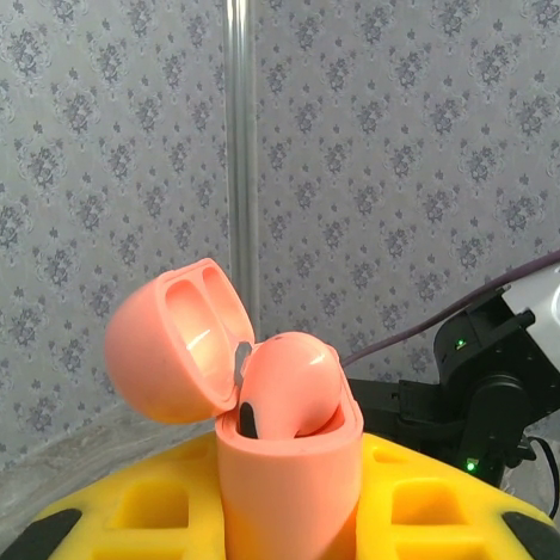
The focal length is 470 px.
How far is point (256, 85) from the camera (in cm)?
83.3
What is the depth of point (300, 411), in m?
0.067
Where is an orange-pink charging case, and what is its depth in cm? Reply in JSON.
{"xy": [174, 334], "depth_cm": 5.9}
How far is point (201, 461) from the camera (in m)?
0.075
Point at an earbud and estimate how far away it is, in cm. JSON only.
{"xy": [291, 373], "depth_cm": 6.7}
